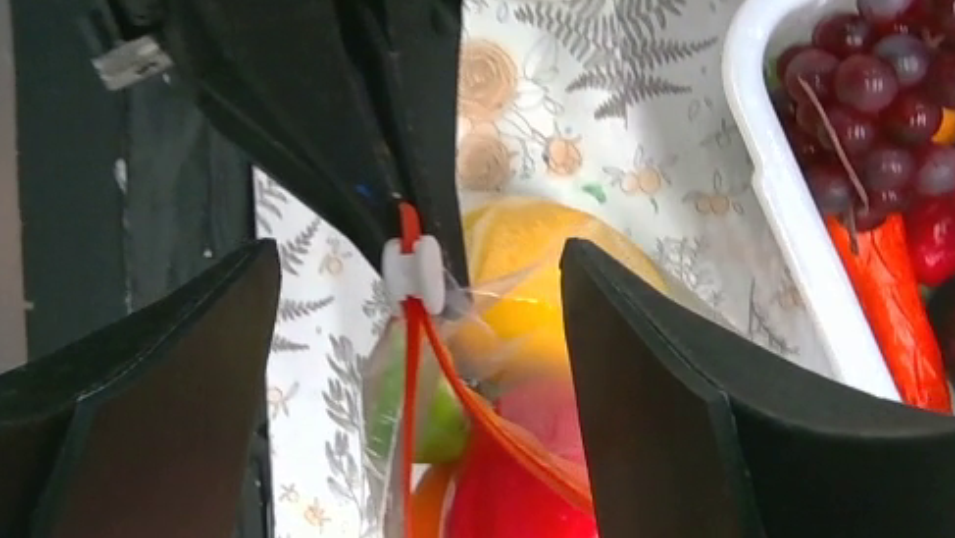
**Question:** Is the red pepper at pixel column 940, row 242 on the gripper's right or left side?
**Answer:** Right.

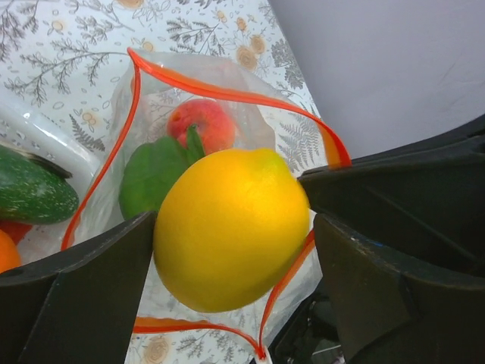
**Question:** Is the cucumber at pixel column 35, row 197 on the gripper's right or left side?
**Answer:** Left.

